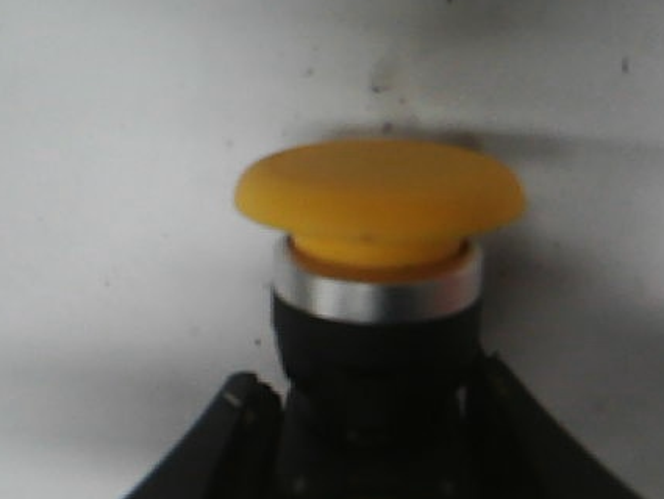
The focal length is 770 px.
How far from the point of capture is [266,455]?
0.291 feet

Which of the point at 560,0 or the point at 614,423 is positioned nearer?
the point at 560,0

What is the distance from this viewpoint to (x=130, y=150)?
0.436ft

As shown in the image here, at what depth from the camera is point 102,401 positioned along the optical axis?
14.8cm

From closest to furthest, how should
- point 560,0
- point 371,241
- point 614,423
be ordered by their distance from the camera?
point 371,241, point 560,0, point 614,423

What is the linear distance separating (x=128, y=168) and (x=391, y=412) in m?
0.066

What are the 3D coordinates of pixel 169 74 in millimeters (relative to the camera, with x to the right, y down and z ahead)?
(-27, -29, 129)

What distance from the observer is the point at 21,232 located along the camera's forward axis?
5.47 inches

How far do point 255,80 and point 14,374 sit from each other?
0.236 feet

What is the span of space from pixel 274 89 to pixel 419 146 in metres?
0.030

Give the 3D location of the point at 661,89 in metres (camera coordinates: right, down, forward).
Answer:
(0.053, -0.026, 0.122)

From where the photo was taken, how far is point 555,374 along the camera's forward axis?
5.44 inches

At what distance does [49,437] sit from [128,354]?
0.024m

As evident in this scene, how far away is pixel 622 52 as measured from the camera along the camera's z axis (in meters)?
0.121

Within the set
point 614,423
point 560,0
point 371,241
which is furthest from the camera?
point 614,423

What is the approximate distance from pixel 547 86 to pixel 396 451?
0.209ft

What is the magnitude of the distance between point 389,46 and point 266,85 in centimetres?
2.1

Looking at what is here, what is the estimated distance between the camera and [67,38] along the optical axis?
5.05 inches

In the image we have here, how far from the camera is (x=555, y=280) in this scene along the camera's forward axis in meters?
0.133

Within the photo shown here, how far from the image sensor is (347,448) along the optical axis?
0.323 feet

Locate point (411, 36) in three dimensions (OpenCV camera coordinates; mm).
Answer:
(13, -34, 123)

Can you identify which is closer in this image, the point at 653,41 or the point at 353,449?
the point at 353,449

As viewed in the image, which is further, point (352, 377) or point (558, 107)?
point (558, 107)
